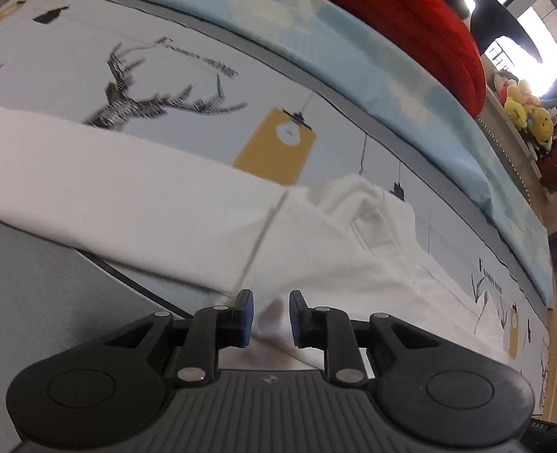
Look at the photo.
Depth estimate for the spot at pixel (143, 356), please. 6.2 cm
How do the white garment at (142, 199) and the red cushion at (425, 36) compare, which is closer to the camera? The white garment
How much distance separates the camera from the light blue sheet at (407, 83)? 47.4 cm
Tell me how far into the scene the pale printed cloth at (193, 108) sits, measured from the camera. 25.0 cm
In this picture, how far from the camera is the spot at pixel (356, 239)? 22.6 cm
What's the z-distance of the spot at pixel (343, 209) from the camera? 22.6 cm
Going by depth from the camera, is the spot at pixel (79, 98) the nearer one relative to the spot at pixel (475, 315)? Yes
